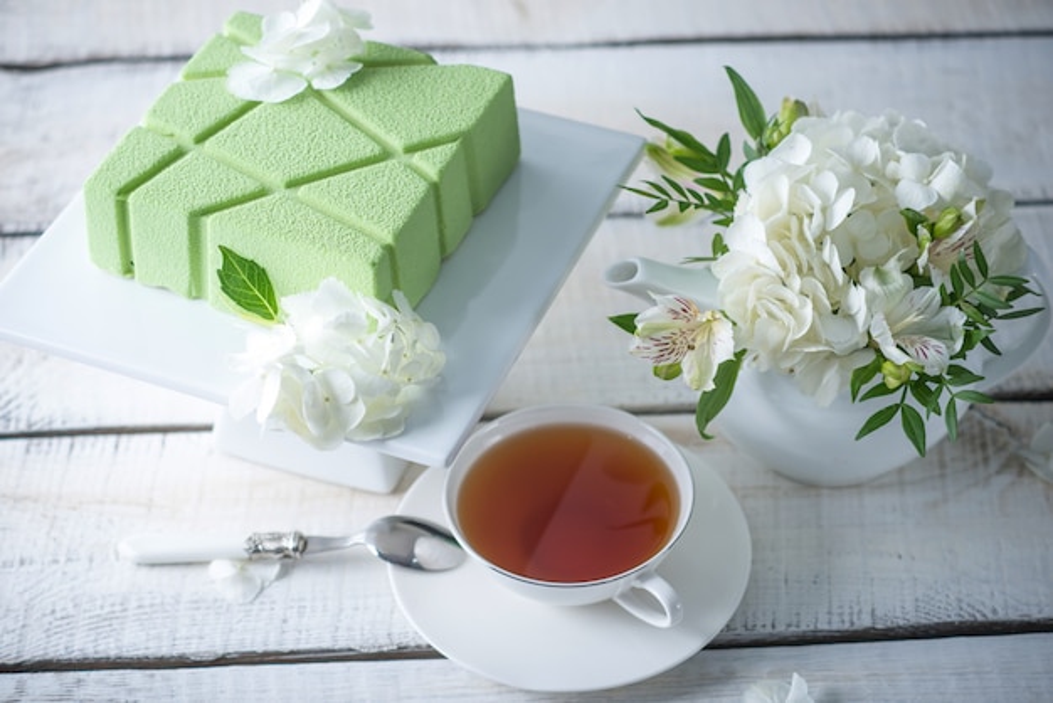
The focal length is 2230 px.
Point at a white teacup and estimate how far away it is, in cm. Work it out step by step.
Position in the image: (574, 507)
Endpoints: (455, 461), (673, 544)
Apparent size = √((673 - 455)² + (544 - 461)²) = 233 px
Actual size ≈ 9.9 cm
Distance from the camera = focal length · actual size / apparent size = 2230 · 9.9 / 233 = 94.8 cm
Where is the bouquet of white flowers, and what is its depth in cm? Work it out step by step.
Position in the image: (835, 263)
Endpoints: (629, 189), (1037, 310)
Apparent size = √((1037 - 629)² + (310 - 189)²) = 426 px
Actual size ≈ 17.0 cm
Distance from the camera = focal length · actual size / apparent size = 2230 · 17.0 / 426 = 89.0 cm
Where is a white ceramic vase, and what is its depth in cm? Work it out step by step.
Position in the image: (806, 421)
Endpoints: (608, 283), (961, 411)
Apparent size = √((961 - 608)² + (411 - 283)²) = 375 px
Actual size ≈ 16.2 cm
Distance from the camera = focal length · actual size / apparent size = 2230 · 16.2 / 375 = 96.3 cm
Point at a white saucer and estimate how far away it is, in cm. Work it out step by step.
Position in the image: (581, 631)
Endpoints: (416, 628), (746, 581)
Apparent size = √((746 - 416)² + (628 - 581)²) = 333 px
Actual size ≈ 13.9 cm
Distance from the camera = focal length · actual size / apparent size = 2230 · 13.9 / 333 = 93.1 cm
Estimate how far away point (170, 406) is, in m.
1.051
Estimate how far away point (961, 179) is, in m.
0.896
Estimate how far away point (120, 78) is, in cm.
123.1
